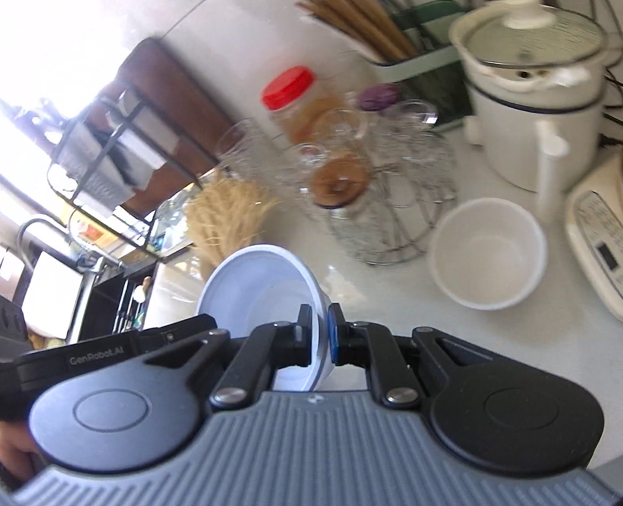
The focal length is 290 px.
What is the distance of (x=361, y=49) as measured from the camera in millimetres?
288

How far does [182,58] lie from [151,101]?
93 millimetres

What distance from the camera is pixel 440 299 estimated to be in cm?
28.4

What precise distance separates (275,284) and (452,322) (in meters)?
0.190

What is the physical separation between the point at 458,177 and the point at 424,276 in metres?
0.140

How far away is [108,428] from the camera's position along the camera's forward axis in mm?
38

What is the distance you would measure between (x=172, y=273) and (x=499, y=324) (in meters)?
0.621

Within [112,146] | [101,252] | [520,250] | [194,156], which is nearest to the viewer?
[520,250]

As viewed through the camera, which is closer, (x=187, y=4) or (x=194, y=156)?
(x=187, y=4)

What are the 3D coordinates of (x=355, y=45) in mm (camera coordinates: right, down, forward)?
(53, -248, 284)

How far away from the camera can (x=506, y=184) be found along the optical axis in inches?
11.59

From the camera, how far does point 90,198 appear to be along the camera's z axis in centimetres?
46.3

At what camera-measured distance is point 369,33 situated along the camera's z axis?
272 mm

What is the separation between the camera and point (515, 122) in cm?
20.8

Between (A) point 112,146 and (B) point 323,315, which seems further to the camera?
(A) point 112,146

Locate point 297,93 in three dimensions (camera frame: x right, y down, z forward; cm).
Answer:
(-2.1, -22.7, 37.4)

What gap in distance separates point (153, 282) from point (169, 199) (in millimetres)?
210

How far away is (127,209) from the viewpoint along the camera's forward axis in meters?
0.594

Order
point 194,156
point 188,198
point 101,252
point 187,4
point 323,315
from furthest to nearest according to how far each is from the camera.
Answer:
point 101,252 → point 188,198 → point 194,156 → point 187,4 → point 323,315

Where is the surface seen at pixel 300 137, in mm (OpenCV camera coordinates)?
(-18, -179, 429)

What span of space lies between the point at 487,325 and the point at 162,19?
620 millimetres

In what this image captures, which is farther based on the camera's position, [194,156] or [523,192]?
[194,156]

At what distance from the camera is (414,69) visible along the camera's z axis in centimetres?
29.6
